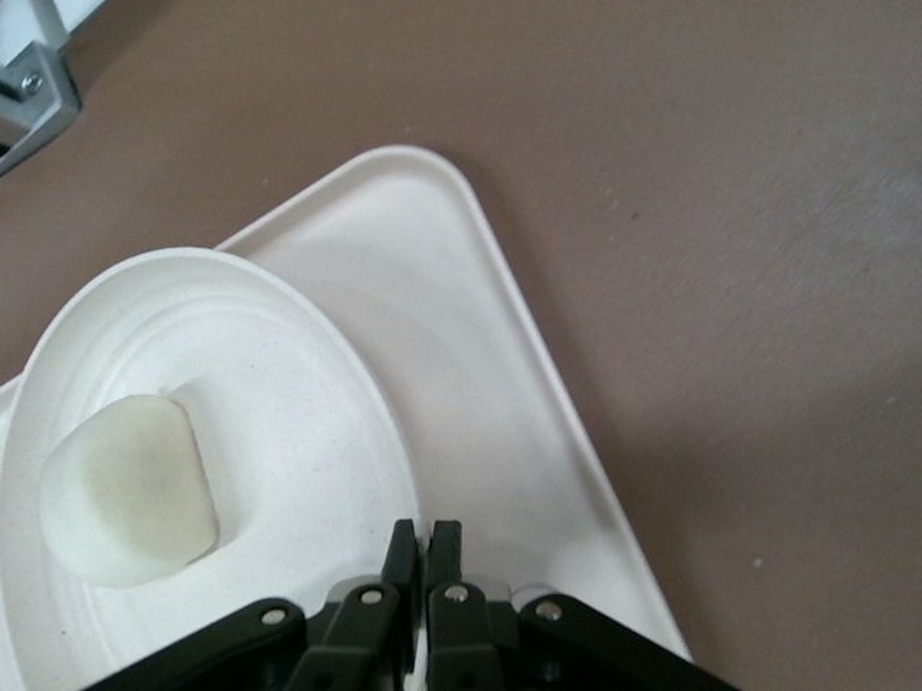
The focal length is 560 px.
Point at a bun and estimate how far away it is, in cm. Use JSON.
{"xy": [127, 494], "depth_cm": 18.5}
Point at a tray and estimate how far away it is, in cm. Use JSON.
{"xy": [489, 389], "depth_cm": 18.7}
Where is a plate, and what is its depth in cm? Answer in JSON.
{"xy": [272, 432], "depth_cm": 20.4}
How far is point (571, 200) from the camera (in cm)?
18.3
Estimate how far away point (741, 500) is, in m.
0.16
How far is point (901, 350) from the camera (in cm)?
15.2
